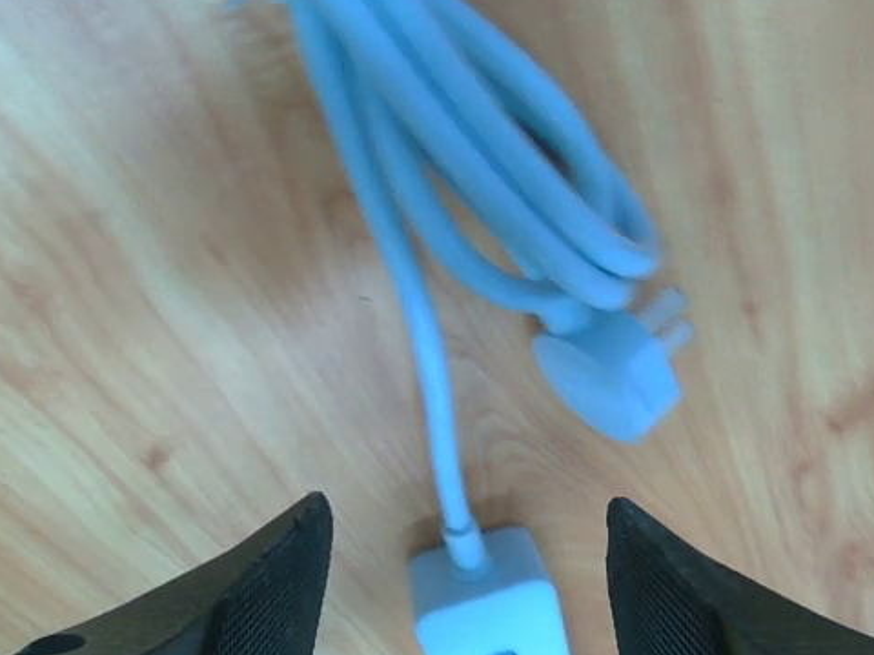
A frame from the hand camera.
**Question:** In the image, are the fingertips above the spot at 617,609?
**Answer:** Yes.

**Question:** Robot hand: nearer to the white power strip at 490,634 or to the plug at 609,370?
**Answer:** Closer one's the plug.

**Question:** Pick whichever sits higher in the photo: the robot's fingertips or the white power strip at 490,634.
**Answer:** The robot's fingertips are higher in the photo.

